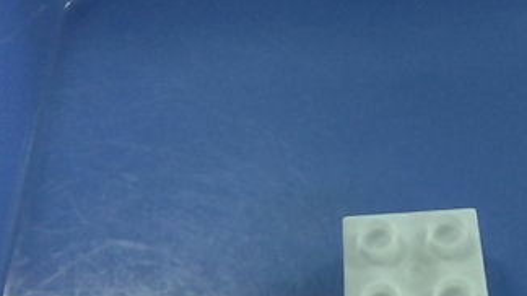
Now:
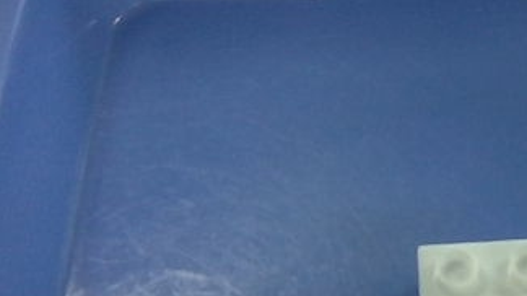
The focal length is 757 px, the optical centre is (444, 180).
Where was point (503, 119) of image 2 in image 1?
[436, 101]
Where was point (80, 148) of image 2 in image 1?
[29, 126]
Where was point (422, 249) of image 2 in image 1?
[346, 219]
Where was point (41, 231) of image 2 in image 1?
out of view
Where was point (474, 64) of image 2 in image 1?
[410, 49]
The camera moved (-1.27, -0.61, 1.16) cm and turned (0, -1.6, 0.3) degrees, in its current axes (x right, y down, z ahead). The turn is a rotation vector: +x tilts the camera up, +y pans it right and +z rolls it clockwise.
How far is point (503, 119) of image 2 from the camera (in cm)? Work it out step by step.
Same point in image 1: (436, 101)
Lens distortion: small
Corrected for the turn = (436, 101) rotated by (0, 1.6, -0.3) degrees = (457, 101)
Parallax in x = 457 - 503 = -46 px
Pixels from centre = 457 - 444 = 13 px
Depth = (focal length * move right - pixels from centre * move ahead) / parallax = (757 * (-1.27) - 13 * 1.16) / (-46) = (-961.39 - 15.08) / (-46) = -976.47 / (-46) = 21.2 cm
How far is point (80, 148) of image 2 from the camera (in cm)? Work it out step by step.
Same point in image 1: (29, 126)
Lens distortion: small
Corrected for the turn = (29, 126) rotated by (0, 1.6, -0.3) degrees = (56, 129)
Parallax in x = 56 - 80 = -24 px
Pixels from centre = 56 - 444 = -388 px
Depth = (focal length * move right - pixels from centre * move ahead) / parallax = (757 * (-1.27) - (-388) * 1.16) / (-24) = (-961.39 - (-450.08)) / (-24) = -511.31 / (-24) = 21.3 cm
